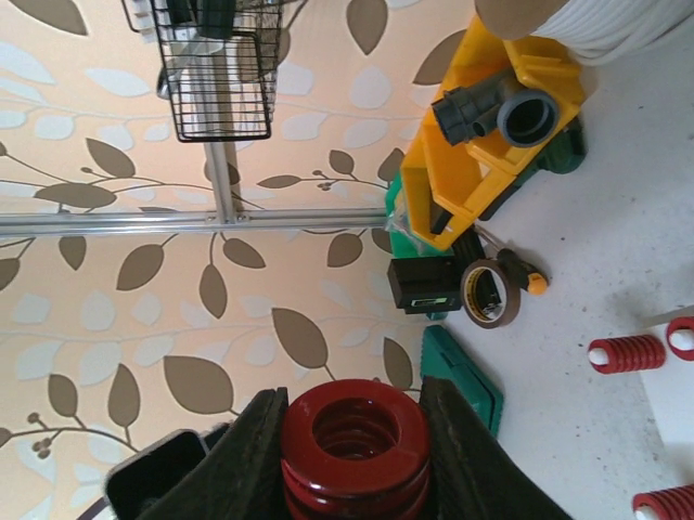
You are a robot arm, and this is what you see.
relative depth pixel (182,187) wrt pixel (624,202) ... 38.4 cm
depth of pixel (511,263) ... 55.7 cm
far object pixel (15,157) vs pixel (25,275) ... Pixel (25,275)
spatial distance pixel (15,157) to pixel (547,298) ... 81.2 cm
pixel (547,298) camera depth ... 51.9 cm
